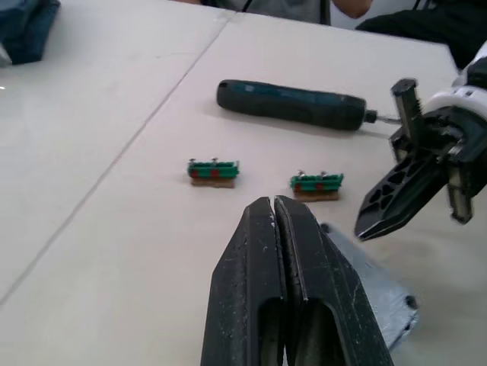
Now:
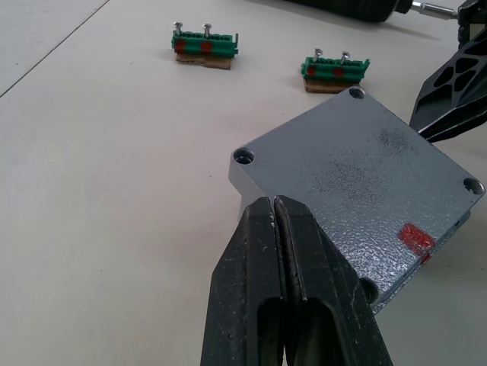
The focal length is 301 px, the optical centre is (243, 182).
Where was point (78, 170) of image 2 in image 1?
[122, 290]
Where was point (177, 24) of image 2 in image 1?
[191, 159]
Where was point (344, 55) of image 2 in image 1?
[322, 173]
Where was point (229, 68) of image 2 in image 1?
[233, 186]
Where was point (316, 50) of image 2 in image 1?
[300, 172]
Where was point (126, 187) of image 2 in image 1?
[159, 303]
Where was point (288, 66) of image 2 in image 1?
[280, 180]
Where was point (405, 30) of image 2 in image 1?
[375, 135]
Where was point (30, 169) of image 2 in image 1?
[86, 291]
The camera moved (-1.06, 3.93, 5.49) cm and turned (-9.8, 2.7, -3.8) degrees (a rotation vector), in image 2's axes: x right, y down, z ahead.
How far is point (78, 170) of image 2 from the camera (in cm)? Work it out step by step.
Match in image 1: (122, 290)
Lens distortion: small
Corrected for the turn = (122, 290) rotated by (9.8, -2.7, 3.8) degrees = (106, 228)
Shift in y = 228 - 170 = 58 px
Pixels from centre = 228 - 182 = 46 px
Depth = (focal length · move down - pixels from centre · move ahead) / shift = (301 · 3.93 - 46 · 5.49) / 58 = (1182.93 - 252.54) / 58 = 930.39 / 58 = 16.0 cm
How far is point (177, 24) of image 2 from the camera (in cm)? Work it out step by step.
Match in image 1: (191, 159)
Lens distortion: small
Corrected for the turn = (191, 159) rotated by (9.8, -2.7, 3.8) degrees = (178, 101)
Shift in y = 101 - 24 = 77 px
Pixels from centre = 101 - 182 = -81 px
Depth = (focal length · move down - pixels from centre · move ahead) / shift = (301 · 3.93 - (-81) · 5.49) / 77 = (1182.93 - (-444.69)) / 77 = 1627.62 / 77 = 21.1 cm
